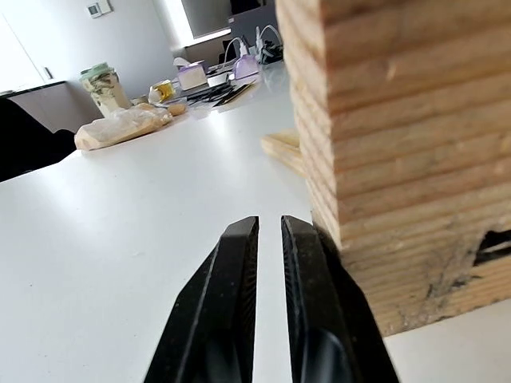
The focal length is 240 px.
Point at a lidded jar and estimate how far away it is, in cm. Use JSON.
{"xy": [103, 83], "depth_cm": 58.2}
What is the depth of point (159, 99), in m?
0.807
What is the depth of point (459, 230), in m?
0.071
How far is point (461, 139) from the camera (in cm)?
5.6
